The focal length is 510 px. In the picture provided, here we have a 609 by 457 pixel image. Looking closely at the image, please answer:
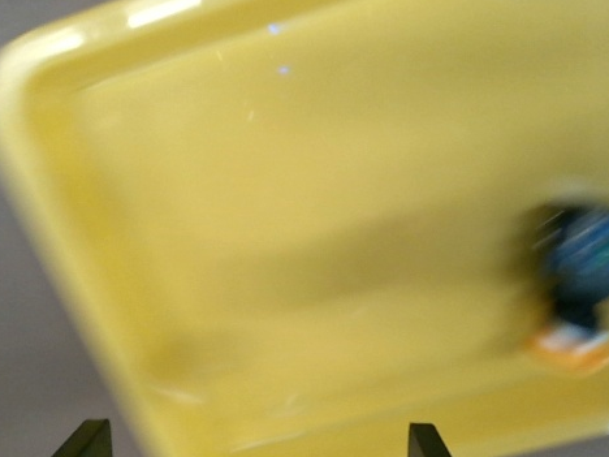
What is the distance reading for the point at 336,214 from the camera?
250 mm

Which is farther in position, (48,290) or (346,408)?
(346,408)

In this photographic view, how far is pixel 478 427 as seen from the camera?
275 millimetres

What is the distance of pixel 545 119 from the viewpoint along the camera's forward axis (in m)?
0.237

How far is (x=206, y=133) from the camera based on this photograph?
0.775 ft

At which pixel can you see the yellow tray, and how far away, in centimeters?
[307,197], 24.7 centimeters

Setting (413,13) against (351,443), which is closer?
(413,13)

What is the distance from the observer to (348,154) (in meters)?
0.241

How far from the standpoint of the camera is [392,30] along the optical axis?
0.732ft

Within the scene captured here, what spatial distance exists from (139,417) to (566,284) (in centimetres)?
22.3

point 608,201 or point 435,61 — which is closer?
point 435,61

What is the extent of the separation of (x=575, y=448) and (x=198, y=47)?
31.1 centimetres

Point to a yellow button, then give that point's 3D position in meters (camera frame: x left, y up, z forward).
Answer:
(588, 270), at (-0.130, -0.019, 0.230)

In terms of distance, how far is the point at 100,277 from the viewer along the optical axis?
24.2cm

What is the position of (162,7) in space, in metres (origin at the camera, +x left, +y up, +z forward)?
(0.055, 0.085, 0.196)

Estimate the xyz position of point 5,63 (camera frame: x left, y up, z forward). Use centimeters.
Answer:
(11.8, 6.5, 19.8)

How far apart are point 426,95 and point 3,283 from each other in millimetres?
233

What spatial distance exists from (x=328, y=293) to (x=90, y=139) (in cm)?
13.9

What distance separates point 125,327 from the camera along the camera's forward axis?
25.1cm
